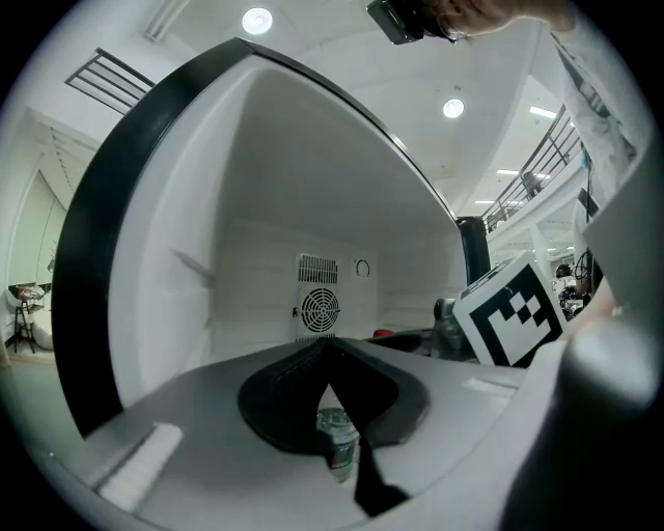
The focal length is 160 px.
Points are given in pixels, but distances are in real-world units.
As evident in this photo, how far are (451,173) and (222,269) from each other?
7917 millimetres

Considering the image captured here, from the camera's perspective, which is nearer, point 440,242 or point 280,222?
point 280,222

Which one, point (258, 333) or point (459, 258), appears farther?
point (459, 258)

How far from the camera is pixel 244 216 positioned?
0.214 meters

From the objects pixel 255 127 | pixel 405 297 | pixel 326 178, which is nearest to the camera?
pixel 255 127

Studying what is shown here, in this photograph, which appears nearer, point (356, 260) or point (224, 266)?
point (224, 266)

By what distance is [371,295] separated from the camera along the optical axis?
14.86 inches

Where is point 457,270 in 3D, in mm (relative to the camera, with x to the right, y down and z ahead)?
(249, 19, 249)

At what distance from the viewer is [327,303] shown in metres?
0.291

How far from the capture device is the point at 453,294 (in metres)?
0.247

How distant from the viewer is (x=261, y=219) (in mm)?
228

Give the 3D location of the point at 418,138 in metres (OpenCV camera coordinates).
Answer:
(3.011, -4.033, 3.919)

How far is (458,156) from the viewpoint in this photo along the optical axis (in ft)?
13.261

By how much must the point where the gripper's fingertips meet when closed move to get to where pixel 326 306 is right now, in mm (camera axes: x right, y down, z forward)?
(-10, 33, 177)

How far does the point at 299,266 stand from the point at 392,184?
0.197 m

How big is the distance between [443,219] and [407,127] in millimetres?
5795

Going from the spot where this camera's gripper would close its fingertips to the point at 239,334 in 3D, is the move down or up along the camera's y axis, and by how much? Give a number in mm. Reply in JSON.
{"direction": "down", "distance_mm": 56}

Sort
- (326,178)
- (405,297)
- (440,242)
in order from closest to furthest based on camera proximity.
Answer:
(326,178)
(440,242)
(405,297)

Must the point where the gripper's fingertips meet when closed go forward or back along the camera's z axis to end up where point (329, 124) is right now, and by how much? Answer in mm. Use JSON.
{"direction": "back", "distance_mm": 20}

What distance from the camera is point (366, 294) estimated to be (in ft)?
1.207

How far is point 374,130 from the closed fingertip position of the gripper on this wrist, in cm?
15.8

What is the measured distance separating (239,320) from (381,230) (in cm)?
27.7

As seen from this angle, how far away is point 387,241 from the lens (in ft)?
1.049

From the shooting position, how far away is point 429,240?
0.290 metres

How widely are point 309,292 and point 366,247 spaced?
0.587 ft

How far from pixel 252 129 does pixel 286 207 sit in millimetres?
117

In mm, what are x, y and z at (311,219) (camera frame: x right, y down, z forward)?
(-24, -63, 234)
